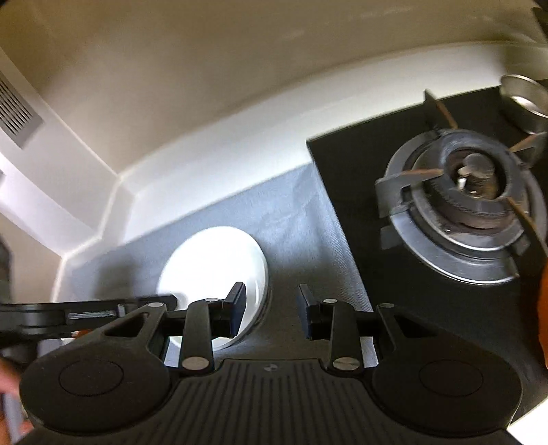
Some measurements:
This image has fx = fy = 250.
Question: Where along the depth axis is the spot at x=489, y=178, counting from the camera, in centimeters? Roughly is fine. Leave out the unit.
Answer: 17

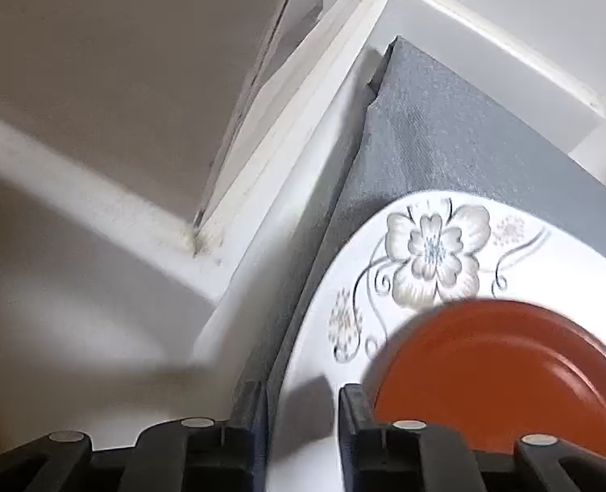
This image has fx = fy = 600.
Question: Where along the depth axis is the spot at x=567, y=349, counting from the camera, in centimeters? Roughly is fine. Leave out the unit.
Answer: 22

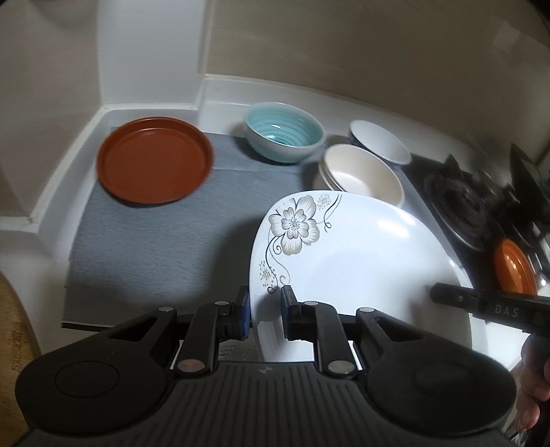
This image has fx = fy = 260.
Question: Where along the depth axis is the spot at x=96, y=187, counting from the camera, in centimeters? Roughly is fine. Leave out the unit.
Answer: 26

